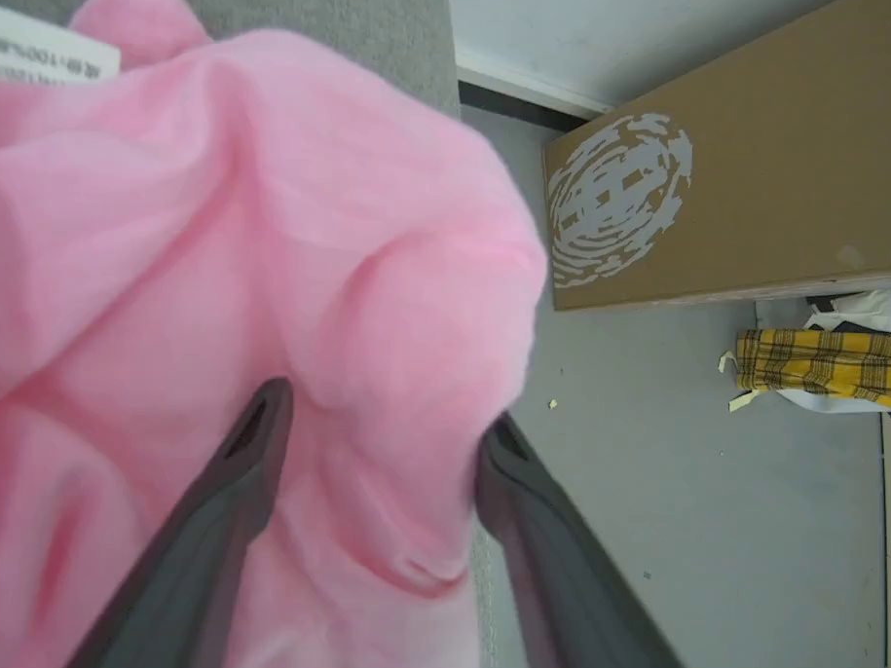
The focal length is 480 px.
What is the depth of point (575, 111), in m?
0.641
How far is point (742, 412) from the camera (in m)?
0.834
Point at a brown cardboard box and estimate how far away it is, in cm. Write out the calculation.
Position in the image: (777, 158)
Endpoints: (768, 34), (789, 292)
Apparent span = √((789 − 768)² + (292 − 34)²) = 259 px
Actual span ≈ 24.0 cm
Distance = focal length × actual span ÷ apparent span = 480 × 24.0 ÷ 259 = 44.5 cm
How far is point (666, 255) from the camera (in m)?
0.522
